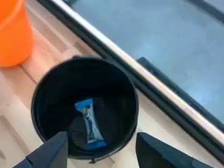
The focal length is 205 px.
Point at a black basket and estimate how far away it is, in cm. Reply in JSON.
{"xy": [45, 104], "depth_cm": 31.3}
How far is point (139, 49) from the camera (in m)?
1.379
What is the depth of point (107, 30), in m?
1.462
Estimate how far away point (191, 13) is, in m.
1.436
